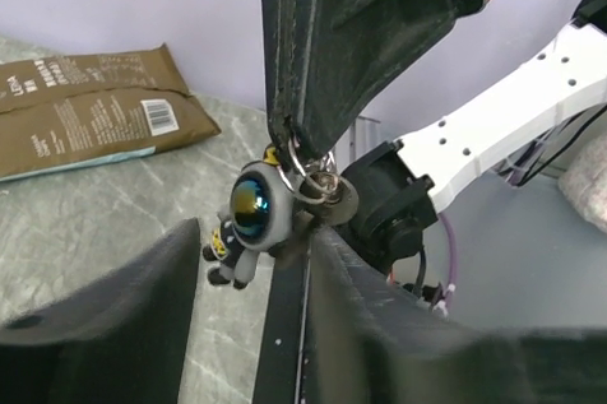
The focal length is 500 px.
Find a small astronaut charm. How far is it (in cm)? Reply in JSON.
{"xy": [256, 223], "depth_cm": 13.1}
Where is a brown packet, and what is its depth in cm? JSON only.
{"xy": [27, 117], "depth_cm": 53.4}
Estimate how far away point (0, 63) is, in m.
0.64
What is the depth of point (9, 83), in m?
0.58
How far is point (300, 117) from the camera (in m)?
0.12
